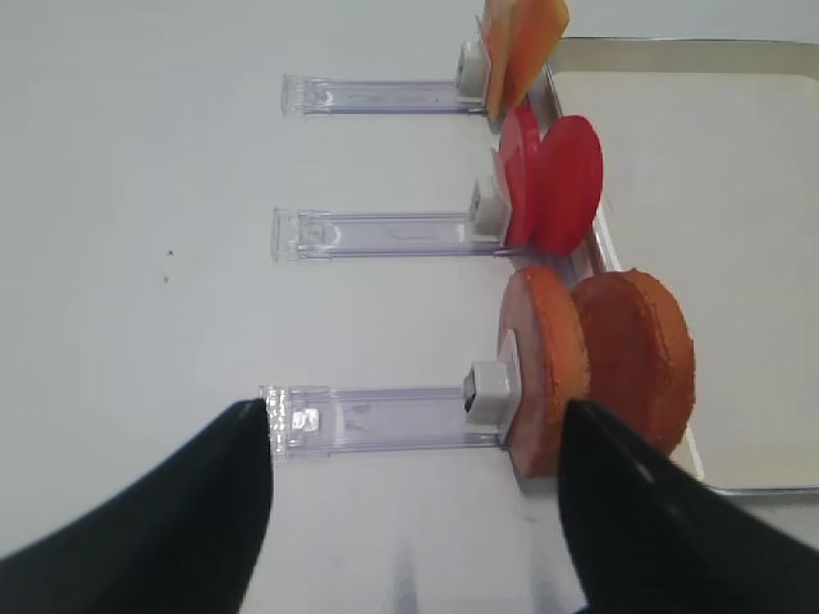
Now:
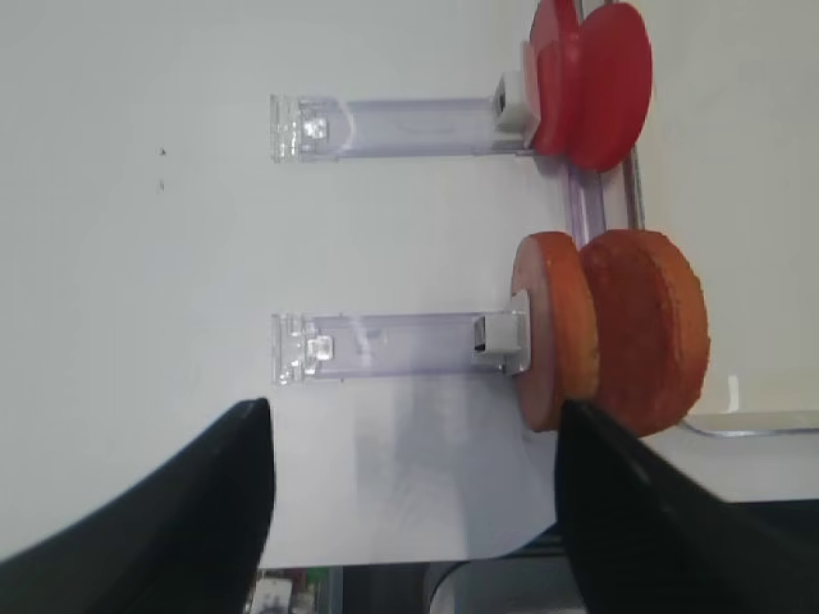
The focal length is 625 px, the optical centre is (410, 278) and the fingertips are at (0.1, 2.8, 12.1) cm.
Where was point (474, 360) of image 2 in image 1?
[464, 426]
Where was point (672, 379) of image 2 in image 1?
[664, 378]
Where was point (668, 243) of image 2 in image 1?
[637, 271]
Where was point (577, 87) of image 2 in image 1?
[541, 179]
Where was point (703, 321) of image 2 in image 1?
[681, 322]
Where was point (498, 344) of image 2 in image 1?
[489, 390]
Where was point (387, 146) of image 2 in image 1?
[377, 248]
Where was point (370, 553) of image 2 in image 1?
out of view
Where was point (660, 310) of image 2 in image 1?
[639, 317]
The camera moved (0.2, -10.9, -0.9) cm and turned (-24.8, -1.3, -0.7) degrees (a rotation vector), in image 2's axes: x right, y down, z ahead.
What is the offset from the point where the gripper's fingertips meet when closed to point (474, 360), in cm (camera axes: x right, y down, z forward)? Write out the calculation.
Match in image 1: (464, 426)
Lens distortion: small
Without the rotation = (464, 426) rotated by (24.8, 1.3, 0.7) degrees = (478, 152)
Shift in y = 152 − 360 = -208 px
Pixels from centre = 152 − 278 = -126 px
Depth = (focal length × move down − pixels from centre × move ahead) ÷ shift = (625 × (-10.9) − (-126) × (-0.9)) ÷ (-208) = (-6812.5 − 113.4) ÷ (-208) = -6925.9 ÷ (-208) = 33.3 cm
Right of the camera = (x − centre x) × depth ÷ focal length = (474 − 410) × 33.3 ÷ 625 = 3.4 cm
Down from the camera = (y − centre y) × depth ÷ focal length = (360 − 278) × 33.3 ÷ 625 = 4.4 cm
From the fingertips = (right, down, depth) − fingertips = (3.4, 4.4, 33.3) − (0.1, 2.8, 12.1) = (3.3, 1.6, 21.2) cm
Between the fingers? no
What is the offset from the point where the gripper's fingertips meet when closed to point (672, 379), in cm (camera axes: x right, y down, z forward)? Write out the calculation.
Match in image 1: (664, 378)
Lens distortion: small
Without the rotation = (664, 378) rotated by (24.8, 1.3, 0.7) degrees = (688, 105)
Shift in y = 105 − 379 = -274 px
Pixels from centre = 105 − 278 = -173 px
Depth = (focal length × move down − pixels from centre × move ahead) ÷ shift = (625 × (-10.9) − (-173) × (-0.9)) ÷ (-274) = (-6812.5 − 155.7) ÷ (-274) = -6968.2 ÷ (-274) = 25.4 cm
Right of the camera = (x − centre x) × depth ÷ focal length = (672 − 410) × 25.4 ÷ 625 = 10.6 cm
Down from the camera = (y − centre y) × depth ÷ focal length = (379 − 278) × 25.4 ÷ 625 = 4.1 cm
From the fingertips = (right, down, depth) − fingertips = (10.6, 4.1, 25.4) − (0.1, 2.8, 12.1) = (10.5, 1.3, 13.3) cm
Between the fingers? no
